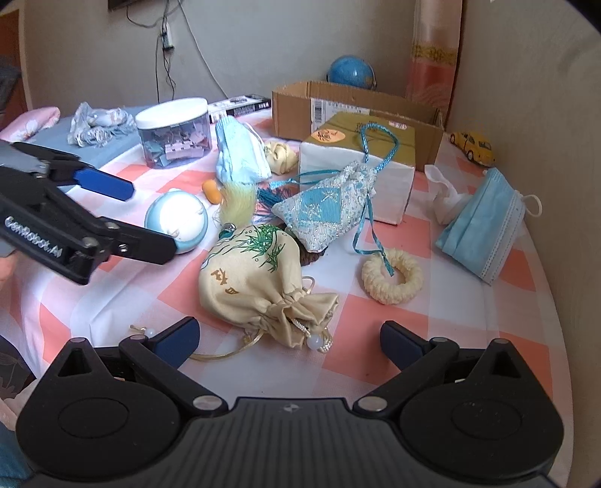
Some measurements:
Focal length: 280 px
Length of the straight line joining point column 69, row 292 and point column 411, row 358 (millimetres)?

232

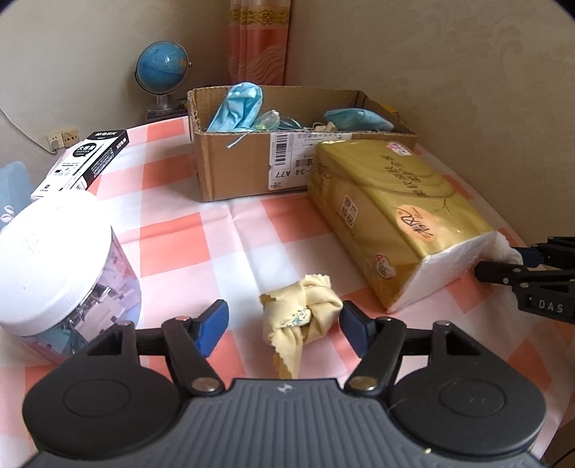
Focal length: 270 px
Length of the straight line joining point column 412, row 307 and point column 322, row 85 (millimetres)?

620

